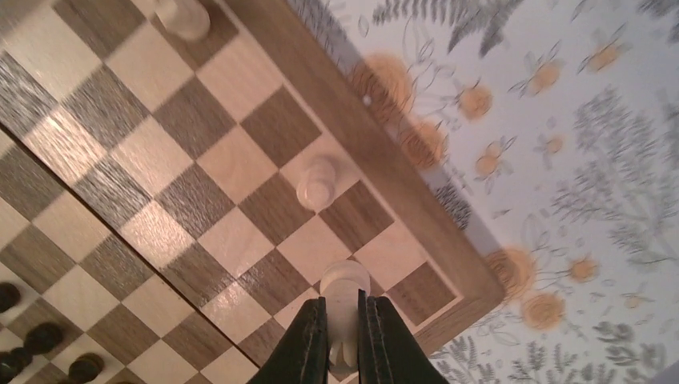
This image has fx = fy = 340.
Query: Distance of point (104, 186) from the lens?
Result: 174 mm
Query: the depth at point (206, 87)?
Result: 167 mm
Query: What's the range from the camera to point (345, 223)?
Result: 187 mm
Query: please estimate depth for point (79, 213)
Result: 177 mm
